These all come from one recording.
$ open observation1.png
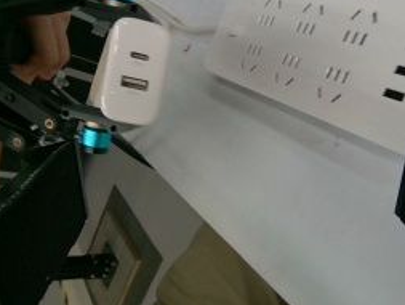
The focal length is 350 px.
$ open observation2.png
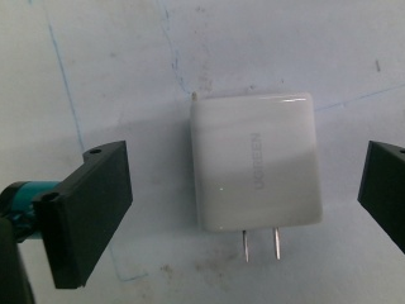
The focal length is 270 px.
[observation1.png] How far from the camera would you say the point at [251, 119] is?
Approximately 31.4cm.
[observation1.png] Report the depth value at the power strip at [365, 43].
Around 21.2cm.
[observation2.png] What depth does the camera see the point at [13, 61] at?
Estimated at 13.2cm.
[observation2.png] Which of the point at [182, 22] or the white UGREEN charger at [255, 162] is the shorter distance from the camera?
Closer: the white UGREEN charger at [255, 162]
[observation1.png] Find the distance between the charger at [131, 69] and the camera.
That's 16.8cm.
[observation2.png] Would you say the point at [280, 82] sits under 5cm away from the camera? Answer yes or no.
No.
